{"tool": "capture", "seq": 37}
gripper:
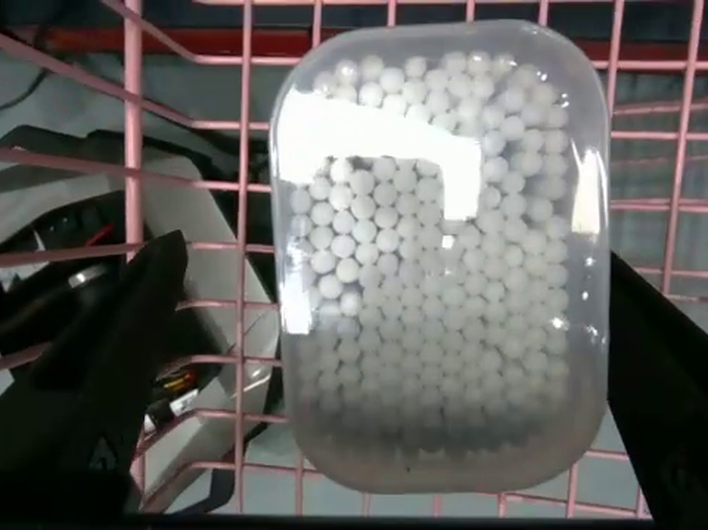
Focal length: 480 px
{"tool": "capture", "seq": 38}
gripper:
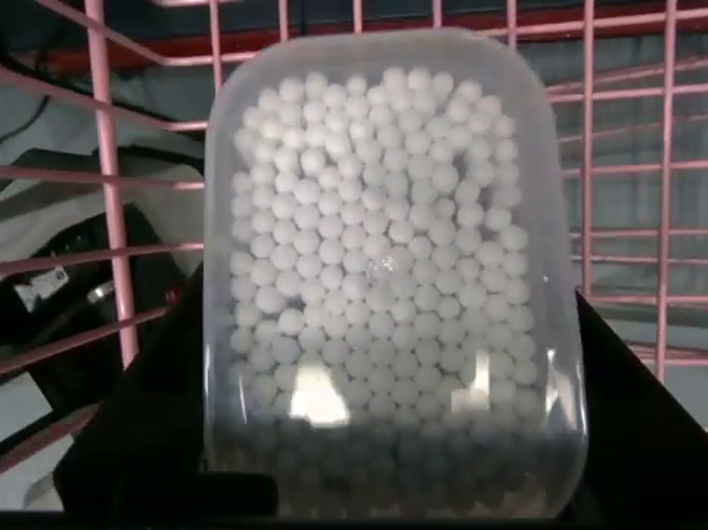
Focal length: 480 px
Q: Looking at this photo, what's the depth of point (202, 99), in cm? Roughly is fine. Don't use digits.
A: eighty-two centimetres
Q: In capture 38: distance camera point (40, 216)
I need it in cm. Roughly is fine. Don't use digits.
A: sixty-eight centimetres
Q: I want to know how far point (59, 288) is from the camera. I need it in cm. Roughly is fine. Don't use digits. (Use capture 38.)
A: seventy-four centimetres
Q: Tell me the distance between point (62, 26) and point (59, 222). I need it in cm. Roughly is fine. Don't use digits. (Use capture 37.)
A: thirty-three centimetres
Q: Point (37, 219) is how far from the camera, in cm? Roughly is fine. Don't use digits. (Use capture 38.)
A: sixty-eight centimetres
